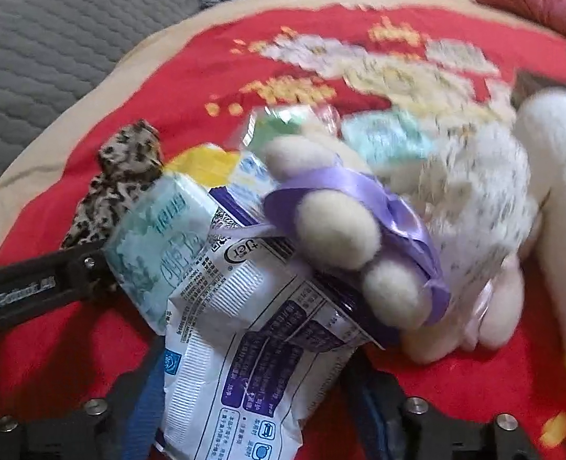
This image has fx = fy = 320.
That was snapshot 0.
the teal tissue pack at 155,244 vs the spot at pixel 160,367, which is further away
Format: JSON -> {"value": "teal tissue pack at 155,244"}
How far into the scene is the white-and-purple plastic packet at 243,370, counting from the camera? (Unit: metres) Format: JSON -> {"value_m": 0.105}
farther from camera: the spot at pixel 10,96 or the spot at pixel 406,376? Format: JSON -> {"value": "spot at pixel 10,96"}
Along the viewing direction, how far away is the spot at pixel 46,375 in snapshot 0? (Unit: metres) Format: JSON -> {"value_m": 0.127}
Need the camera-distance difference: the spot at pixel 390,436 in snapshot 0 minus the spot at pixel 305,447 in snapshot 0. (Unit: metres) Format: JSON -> {"value_m": -0.037}
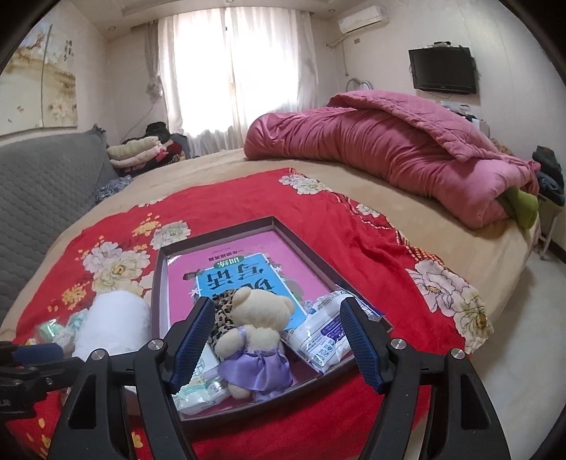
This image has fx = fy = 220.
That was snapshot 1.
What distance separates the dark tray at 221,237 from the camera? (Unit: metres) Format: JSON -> {"value_m": 0.387}
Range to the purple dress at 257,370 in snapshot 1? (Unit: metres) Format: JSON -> {"value_m": 0.151}
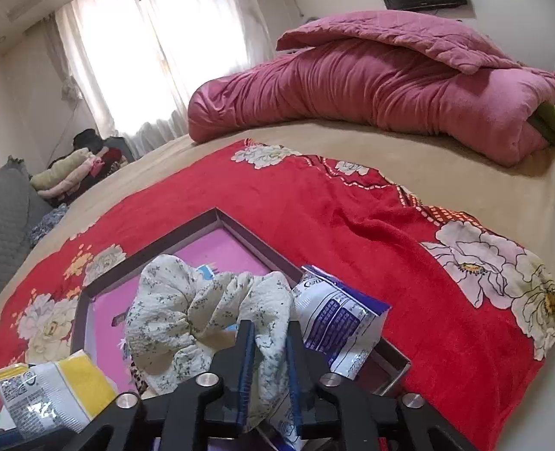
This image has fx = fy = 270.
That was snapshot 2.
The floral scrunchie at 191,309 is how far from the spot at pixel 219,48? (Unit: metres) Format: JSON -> {"value_m": 3.124}
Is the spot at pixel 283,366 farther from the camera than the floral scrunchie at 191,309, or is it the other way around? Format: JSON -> {"value": "floral scrunchie at 191,309"}
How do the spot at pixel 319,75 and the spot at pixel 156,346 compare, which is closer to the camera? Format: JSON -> {"value": "spot at pixel 156,346"}
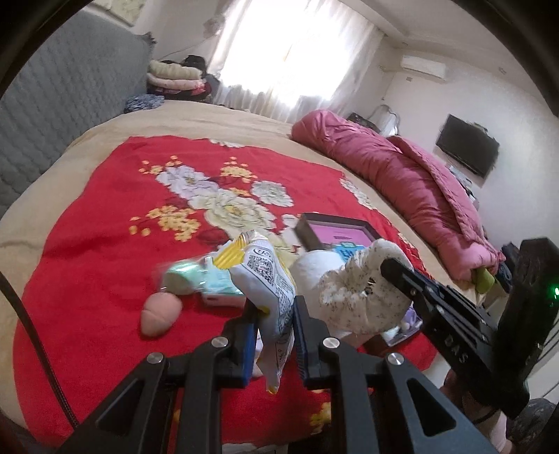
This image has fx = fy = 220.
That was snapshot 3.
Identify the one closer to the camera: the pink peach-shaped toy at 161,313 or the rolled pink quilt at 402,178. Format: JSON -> {"value": "pink peach-shaped toy"}
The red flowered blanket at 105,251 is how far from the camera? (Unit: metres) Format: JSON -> {"value_m": 0.224}
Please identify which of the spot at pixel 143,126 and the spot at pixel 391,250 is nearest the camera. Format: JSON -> {"value": "spot at pixel 391,250"}
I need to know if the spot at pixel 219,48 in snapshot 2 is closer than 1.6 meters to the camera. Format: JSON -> {"value": false}
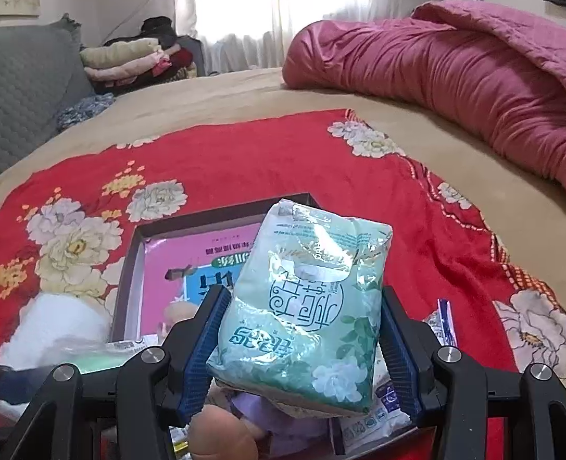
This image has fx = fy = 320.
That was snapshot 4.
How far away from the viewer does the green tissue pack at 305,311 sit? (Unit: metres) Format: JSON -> {"value_m": 0.097}
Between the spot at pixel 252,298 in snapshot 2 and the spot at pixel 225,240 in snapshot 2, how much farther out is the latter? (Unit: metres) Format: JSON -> {"value_m": 0.198}
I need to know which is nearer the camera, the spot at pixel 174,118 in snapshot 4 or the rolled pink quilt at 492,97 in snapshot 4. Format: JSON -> {"value": "rolled pink quilt at 492,97 in snapshot 4"}
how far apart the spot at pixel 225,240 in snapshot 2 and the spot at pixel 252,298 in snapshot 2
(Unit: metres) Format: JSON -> {"value_m": 0.205}
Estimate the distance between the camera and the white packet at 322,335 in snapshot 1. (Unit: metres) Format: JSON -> {"value_m": 0.180}
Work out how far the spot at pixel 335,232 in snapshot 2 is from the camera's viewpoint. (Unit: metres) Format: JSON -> {"value_m": 0.269}
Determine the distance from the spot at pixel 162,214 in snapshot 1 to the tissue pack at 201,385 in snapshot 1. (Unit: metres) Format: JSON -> {"value_m": 0.547}
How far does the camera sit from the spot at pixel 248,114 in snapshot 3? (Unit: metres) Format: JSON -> {"value_m": 1.418}
